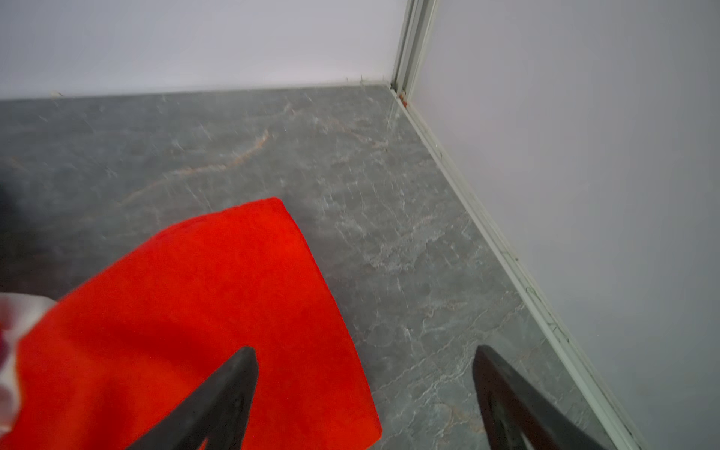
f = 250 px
depth separation the spot at (464, 312) to the spot at (333, 56): 7.6 inches
foreground pick, the spot at (416, 274) vs the spot at (283, 20): the spot at (416, 274)
foreground pick, the spot at (403, 21) vs the spot at (317, 177): the spot at (317, 177)
viewer distance to the spot at (223, 167): 11.7 inches
